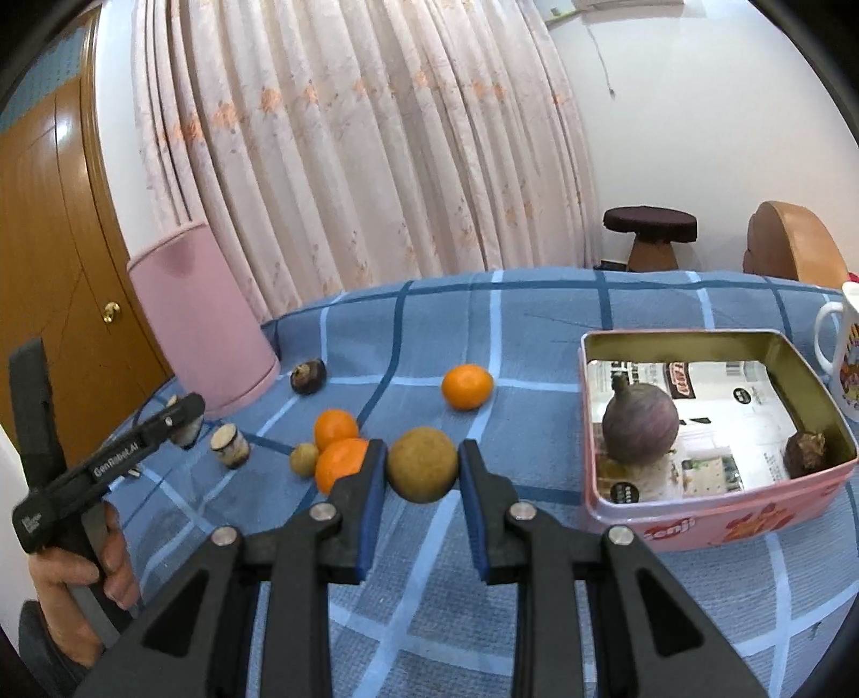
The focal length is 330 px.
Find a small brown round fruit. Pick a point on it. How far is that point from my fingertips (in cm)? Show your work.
Where the fingertips would meet: at (421, 458), depth ≈ 12.9 cm
Small brown round fruit: at (422, 461), depth ≈ 10.7 cm
Forward = object depth − fingertip depth = 10.7 − 12.9 = -2.2 cm
Right of the fingertips ≈ 0.0 cm
Down from the fingertips ≈ -0.5 cm
Straight-line distance = √(forward² + right² + down²) = √((-2.2)² + 0.0² + (-0.5)²) = 2.3 cm
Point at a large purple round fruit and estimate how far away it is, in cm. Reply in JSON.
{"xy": [639, 420], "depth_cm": 14.8}
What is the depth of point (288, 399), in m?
0.35
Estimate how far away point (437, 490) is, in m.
0.11
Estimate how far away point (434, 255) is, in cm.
132.3
